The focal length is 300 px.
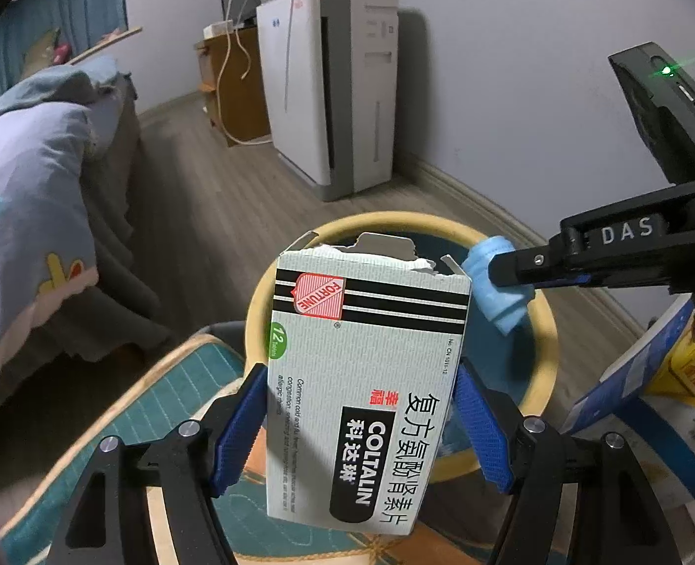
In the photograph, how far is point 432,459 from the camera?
0.103 metres

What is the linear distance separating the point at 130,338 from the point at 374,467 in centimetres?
49.3

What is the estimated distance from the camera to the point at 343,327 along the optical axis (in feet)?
0.350

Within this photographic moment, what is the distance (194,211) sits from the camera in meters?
0.819

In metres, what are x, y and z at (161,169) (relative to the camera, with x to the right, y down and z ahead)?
(-0.812, -0.489, 1.077)

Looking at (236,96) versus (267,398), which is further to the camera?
(236,96)

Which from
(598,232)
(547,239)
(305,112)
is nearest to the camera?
(598,232)

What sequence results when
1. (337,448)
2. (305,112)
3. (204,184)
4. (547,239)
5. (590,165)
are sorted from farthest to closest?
(204,184) > (305,112) > (547,239) > (590,165) > (337,448)

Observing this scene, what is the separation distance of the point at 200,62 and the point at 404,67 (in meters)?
1.034

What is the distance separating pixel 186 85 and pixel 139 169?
5.014ft

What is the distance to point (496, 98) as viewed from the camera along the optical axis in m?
0.501

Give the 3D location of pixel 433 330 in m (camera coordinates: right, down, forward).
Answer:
(0.031, 0.017, 0.106)

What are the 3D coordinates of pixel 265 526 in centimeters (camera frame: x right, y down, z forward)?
(-5.9, 16.7, 15.5)

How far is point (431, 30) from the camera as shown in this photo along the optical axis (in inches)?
20.51

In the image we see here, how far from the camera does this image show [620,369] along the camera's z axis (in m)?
0.297

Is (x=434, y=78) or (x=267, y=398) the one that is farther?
(x=434, y=78)

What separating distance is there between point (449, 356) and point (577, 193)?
57.2 centimetres

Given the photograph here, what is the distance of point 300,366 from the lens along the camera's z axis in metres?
0.107

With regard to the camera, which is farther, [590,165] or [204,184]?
[204,184]

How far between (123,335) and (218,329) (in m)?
0.263

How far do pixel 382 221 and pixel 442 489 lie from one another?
37.1 cm

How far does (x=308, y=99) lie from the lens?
60.8 centimetres

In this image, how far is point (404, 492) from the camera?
10.2cm
